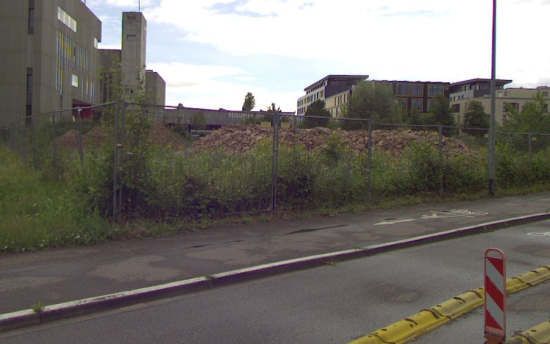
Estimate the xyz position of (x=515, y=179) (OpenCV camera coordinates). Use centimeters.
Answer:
(809, 19, 2038)

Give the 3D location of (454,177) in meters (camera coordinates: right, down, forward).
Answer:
(5.01, 0.12, 16.66)

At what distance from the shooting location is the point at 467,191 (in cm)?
1725

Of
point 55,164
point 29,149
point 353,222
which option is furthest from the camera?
point 29,149

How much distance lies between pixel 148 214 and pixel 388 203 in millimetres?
6486

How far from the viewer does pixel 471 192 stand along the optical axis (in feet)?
57.2

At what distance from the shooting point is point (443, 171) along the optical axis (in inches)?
637

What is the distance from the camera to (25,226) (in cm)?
725

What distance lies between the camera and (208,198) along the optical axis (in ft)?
32.6

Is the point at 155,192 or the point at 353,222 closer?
the point at 155,192

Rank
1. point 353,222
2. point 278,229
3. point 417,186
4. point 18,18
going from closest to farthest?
point 278,229
point 353,222
point 417,186
point 18,18

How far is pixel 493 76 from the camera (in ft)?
57.3

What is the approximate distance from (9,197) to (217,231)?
4.97m

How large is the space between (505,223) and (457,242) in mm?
2835

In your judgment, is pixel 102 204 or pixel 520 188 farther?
pixel 520 188

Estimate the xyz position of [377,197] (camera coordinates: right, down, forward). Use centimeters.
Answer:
(238, 57, 1385)

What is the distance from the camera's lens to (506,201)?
16.5 metres

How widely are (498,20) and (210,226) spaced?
486 inches

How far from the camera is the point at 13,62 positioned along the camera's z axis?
7052 cm

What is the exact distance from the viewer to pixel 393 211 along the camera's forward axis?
12.8 metres

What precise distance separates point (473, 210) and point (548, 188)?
8.57 metres

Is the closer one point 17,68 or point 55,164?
point 55,164

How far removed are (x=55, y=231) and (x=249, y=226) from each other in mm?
3340
